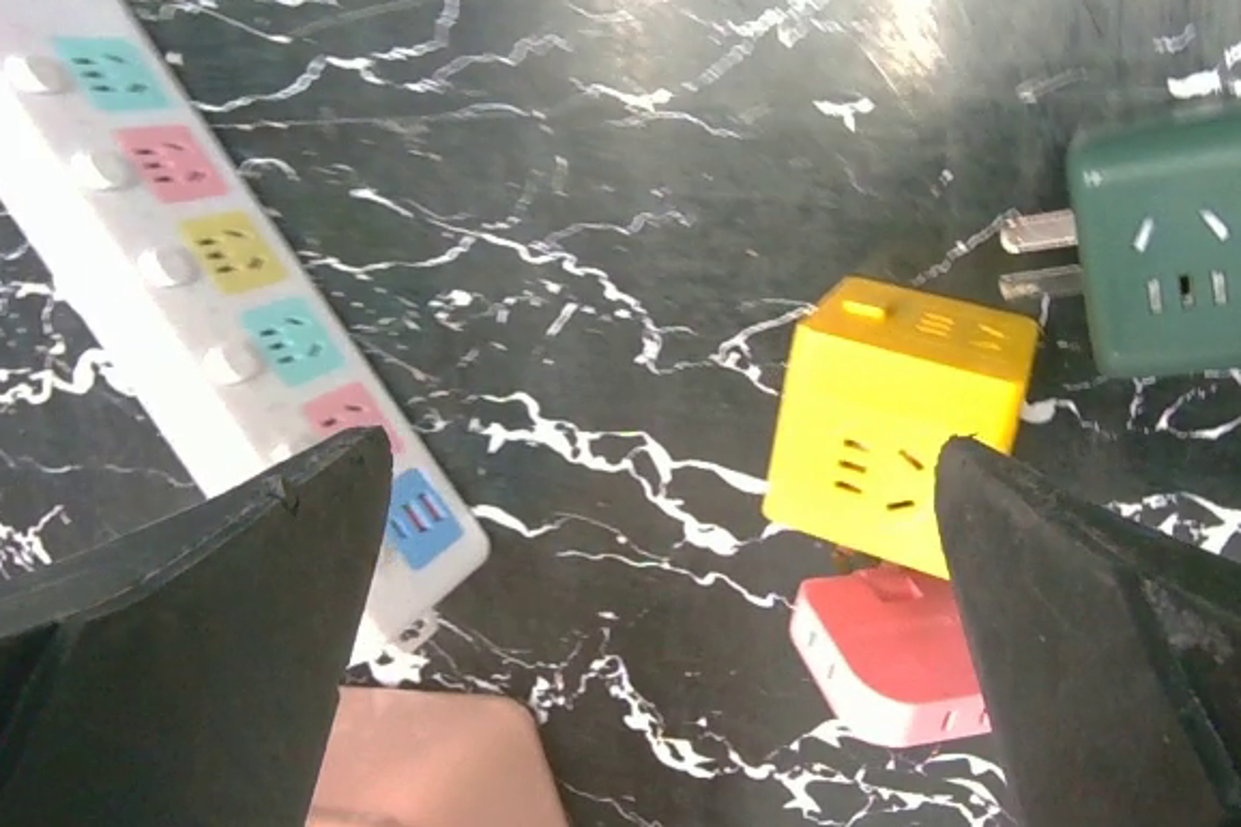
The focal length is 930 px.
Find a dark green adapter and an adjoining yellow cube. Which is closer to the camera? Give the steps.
Dark green adapter: at (1222, 220), depth ≈ 19.7 cm
Adjoining yellow cube: at (907, 376), depth ≈ 23.3 cm
Comparison: 19.7 < 23.3
Closer to the camera: dark green adapter
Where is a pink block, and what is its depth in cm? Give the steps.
Position in the image: (874, 617)
Edge pixels: (860, 571), (909, 745)
Size in pixels = √((909 - 860)² + (745 - 571)²) = 181 px
Real size ≈ 5.4 cm
Distance = focal length × real size / size in pixels = 930 × 5.4 / 181 = 27.7 cm
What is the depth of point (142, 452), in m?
0.47
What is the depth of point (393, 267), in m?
0.37
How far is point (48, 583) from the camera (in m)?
0.09
